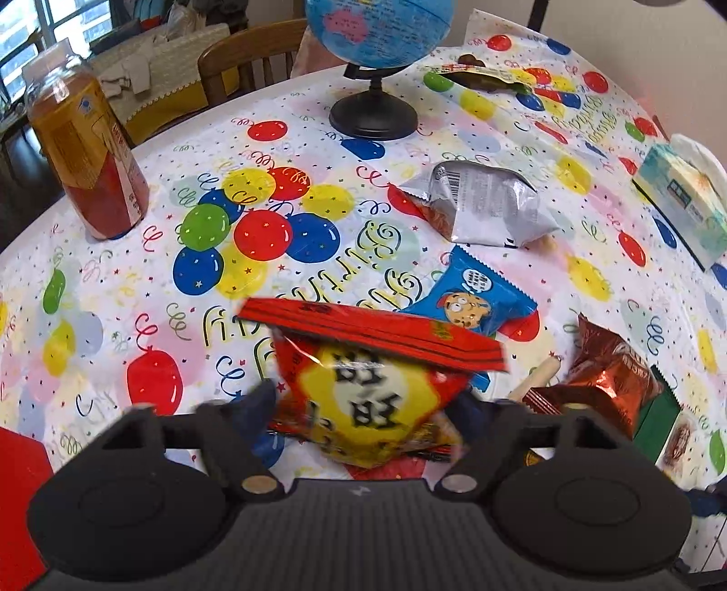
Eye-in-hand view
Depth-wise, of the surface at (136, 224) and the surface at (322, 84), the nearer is the surface at (136, 224).
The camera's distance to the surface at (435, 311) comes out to 7.1 inches.
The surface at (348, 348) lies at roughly 5.1 inches from the camera.
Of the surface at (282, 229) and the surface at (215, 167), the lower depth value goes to the surface at (282, 229).
